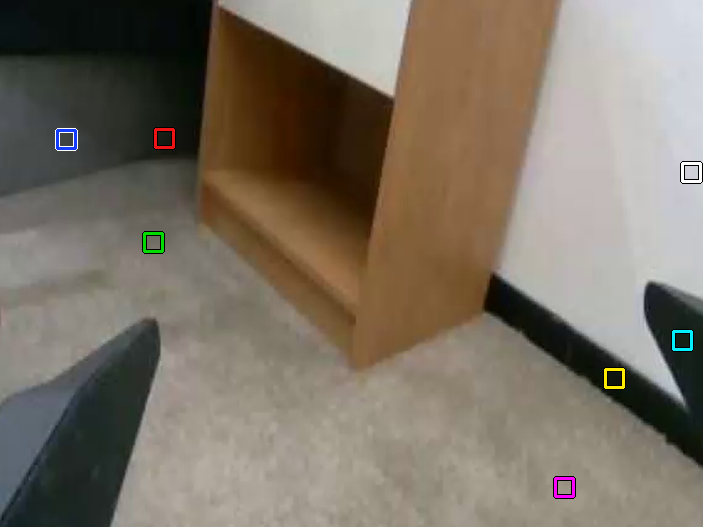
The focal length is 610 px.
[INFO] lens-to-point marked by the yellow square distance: 89.1 cm
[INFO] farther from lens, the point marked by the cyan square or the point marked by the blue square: the point marked by the blue square
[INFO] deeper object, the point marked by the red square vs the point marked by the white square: the point marked by the red square
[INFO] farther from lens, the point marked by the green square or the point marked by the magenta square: the point marked by the green square
